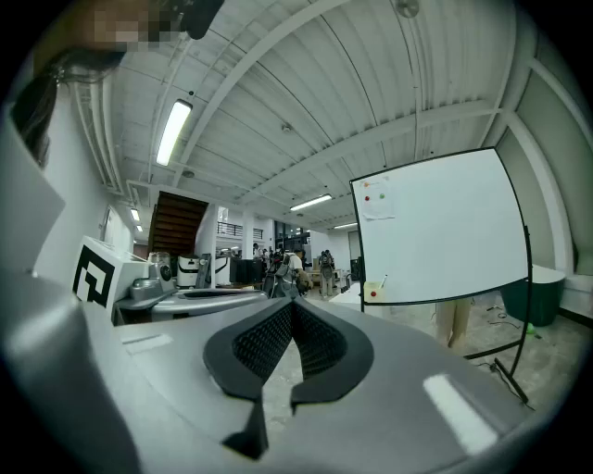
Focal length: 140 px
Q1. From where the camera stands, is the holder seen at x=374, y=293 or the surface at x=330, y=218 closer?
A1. The holder seen at x=374, y=293.

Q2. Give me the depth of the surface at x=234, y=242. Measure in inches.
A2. The depth is 152.0 inches.

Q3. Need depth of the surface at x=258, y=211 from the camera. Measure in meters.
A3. About 3.698 meters.

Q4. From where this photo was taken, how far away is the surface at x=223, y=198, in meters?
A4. 3.089 meters.

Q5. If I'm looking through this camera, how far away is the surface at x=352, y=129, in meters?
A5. 1.592 meters or so.

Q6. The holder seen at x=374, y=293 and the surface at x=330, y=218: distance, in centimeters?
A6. I get 396.6 centimeters.

